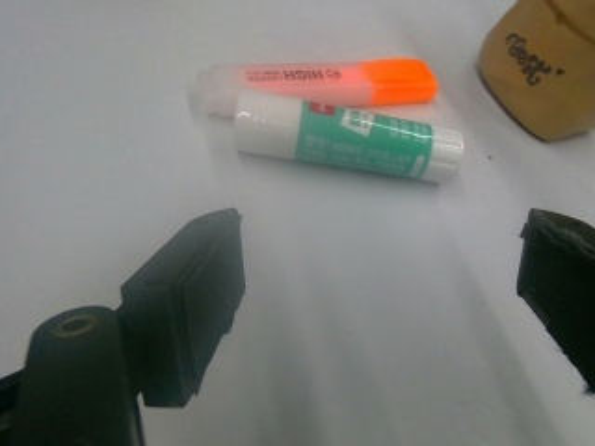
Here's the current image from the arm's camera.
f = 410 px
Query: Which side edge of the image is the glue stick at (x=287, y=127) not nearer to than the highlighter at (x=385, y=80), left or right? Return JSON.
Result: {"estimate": "right"}
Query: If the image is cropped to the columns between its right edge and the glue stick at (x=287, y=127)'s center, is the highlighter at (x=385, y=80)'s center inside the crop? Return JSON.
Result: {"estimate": "yes"}
